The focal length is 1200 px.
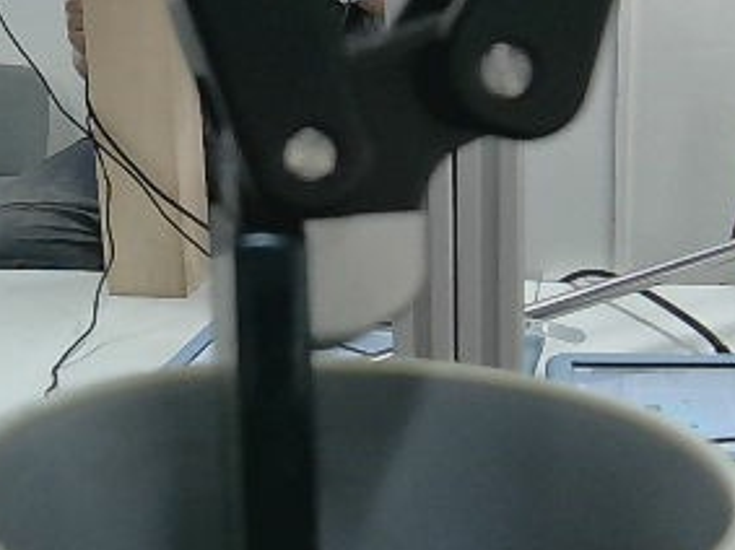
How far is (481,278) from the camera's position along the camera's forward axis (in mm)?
575

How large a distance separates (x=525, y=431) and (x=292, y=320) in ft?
0.172

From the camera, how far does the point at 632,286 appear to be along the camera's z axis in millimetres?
1090

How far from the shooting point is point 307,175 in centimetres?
11.1

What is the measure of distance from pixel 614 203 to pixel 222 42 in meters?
2.464

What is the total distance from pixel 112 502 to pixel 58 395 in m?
0.018

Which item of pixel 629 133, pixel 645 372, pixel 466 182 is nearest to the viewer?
pixel 466 182

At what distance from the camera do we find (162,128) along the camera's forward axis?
1.257 m

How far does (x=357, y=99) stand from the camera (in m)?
0.111

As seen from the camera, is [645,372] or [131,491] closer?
[131,491]

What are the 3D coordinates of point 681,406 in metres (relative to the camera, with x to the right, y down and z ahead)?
(0.228, 0.096, 0.918)

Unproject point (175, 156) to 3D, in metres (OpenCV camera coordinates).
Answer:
(-0.205, -0.126, 1.265)

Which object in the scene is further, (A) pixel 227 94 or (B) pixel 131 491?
(B) pixel 131 491

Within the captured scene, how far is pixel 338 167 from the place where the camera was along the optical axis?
0.112 m

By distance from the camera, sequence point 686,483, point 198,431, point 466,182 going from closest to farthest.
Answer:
point 686,483, point 198,431, point 466,182

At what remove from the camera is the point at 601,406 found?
15.3 cm

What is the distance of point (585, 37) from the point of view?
4.54 inches

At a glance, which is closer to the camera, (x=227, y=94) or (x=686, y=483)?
(x=227, y=94)

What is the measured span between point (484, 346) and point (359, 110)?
47.9cm

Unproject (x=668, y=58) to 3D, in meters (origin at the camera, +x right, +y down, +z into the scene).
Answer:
(0.584, -0.425, 2.422)

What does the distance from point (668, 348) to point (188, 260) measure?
0.497m

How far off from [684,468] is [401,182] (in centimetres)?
5.2

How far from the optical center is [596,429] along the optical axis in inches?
6.07
